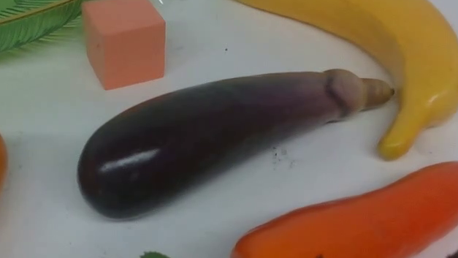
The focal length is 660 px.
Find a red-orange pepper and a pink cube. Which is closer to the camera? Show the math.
Red-orange pepper: pixel (368, 229), depth: about 23.9 cm
Pink cube: pixel (125, 24), depth: about 33.4 cm
Depths: 23.9 < 33.4
Answer: red-orange pepper
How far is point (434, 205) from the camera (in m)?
0.26
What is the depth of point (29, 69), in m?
0.37
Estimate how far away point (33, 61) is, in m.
0.38
